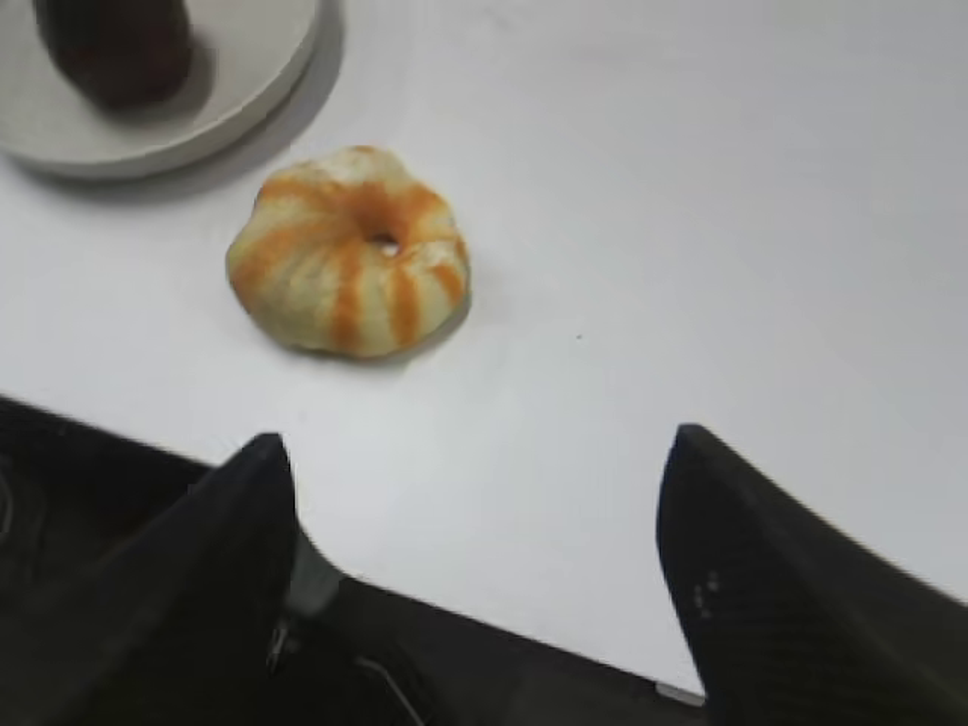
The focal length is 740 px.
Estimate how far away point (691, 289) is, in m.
0.350
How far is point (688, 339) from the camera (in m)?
0.340
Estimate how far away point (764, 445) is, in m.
0.320
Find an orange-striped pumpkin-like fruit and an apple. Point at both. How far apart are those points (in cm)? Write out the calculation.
Orange-striped pumpkin-like fruit: pixel (351, 250), depth ≈ 32.0 cm
Apple: pixel (114, 47), depth ≈ 35.6 cm
Difference across the image ≈ 15.6 cm
Depth difference = 35.6 − 32.0 = 3.6 cm
Distance = √(difference across the image² + depth difference²) = √(15.6² + 3.6²) = 16.0 cm
